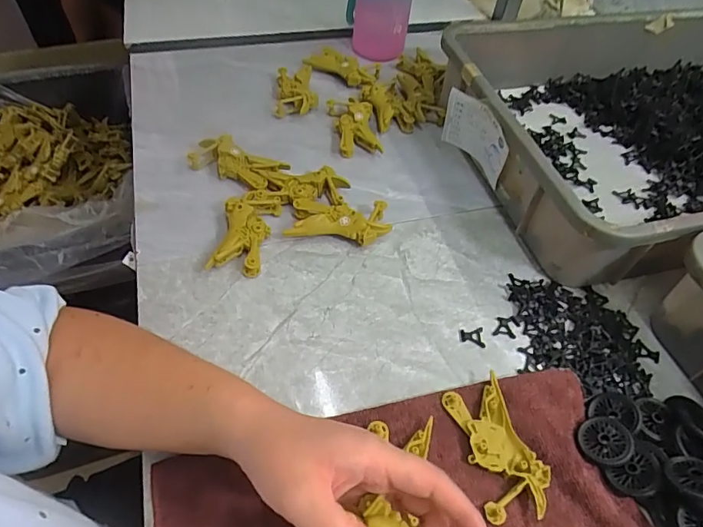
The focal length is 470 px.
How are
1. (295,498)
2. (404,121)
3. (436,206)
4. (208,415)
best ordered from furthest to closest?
(404,121), (436,206), (208,415), (295,498)

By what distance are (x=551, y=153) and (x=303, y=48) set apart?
435 millimetres

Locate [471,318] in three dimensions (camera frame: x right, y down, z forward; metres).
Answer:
(0.112, 0.052, 0.442)

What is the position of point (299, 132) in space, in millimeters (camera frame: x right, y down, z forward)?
(-66, -165, 604)

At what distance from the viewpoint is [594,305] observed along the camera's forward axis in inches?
17.98

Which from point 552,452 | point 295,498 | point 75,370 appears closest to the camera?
point 295,498

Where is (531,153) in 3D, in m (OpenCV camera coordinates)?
(0.173, -0.106, 0.464)

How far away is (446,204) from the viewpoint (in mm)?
536

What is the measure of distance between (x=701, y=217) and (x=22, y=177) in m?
0.908

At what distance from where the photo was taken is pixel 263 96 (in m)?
0.670

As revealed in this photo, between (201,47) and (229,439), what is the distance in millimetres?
677

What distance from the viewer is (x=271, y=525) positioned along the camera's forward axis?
31.1cm

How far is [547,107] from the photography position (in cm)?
65.8

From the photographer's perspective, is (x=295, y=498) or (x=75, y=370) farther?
(x=75, y=370)

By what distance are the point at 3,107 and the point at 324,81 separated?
22.92 inches

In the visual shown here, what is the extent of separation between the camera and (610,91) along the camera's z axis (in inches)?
26.63

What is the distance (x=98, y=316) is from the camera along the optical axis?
0.358m

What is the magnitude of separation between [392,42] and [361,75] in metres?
0.082

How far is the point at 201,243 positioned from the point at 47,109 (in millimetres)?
635

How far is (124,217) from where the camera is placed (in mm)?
600

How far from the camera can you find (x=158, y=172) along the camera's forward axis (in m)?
0.548

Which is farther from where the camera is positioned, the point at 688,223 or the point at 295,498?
the point at 688,223
